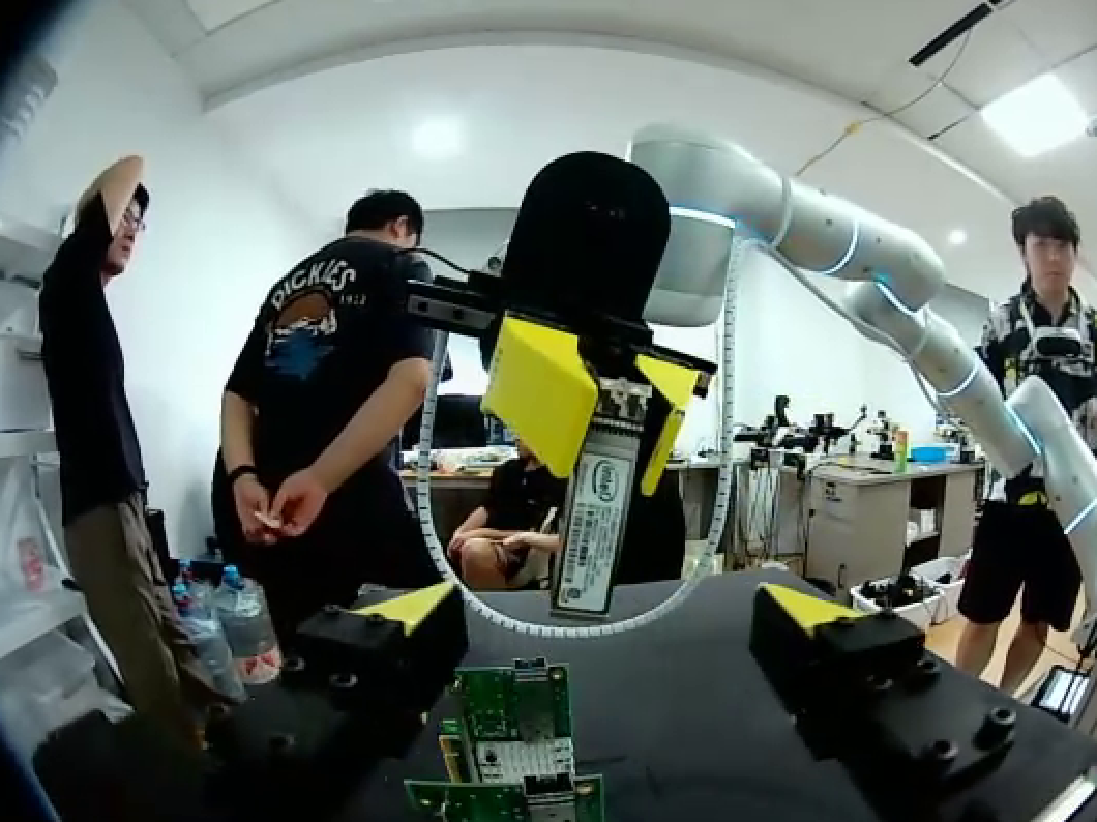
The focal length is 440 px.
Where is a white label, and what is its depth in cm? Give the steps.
Pixel: (601, 475)
Opposite edges: (567, 529), (620, 538)
Apparent size = √((620 - 567)² + (538 - 529)²) = 54 px
Real size ≈ 1.2 cm
Distance = focal length · real size / apparent size = 440 · 1.2 / 54 = 9.8 cm
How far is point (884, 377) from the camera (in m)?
3.136
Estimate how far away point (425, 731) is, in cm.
28.1
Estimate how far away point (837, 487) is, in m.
1.819
